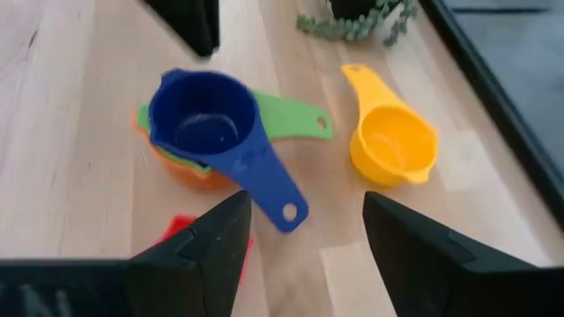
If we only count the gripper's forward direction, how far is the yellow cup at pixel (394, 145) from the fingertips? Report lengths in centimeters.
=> Along the tool axis, the yellow cup at pixel (394, 145) sits beyond the tool tip by 17.2 cm.
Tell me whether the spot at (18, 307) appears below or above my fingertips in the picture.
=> In the picture, the spot at (18, 307) is below the fingertips.
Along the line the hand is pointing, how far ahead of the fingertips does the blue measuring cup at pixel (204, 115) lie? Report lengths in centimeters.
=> Depth-wise, along the approach, the blue measuring cup at pixel (204, 115) lies in front of the fingers by 13.8 cm.
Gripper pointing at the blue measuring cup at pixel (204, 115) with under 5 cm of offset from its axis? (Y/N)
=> N.
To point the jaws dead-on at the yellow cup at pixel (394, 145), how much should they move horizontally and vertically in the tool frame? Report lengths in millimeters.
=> The alignment correction needed for the yellow cup at pixel (394, 145) in the gripper's frame is 101 mm right and 32 mm down.
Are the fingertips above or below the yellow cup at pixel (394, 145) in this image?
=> The fingertips appear below the yellow cup at pixel (394, 145) in the image.
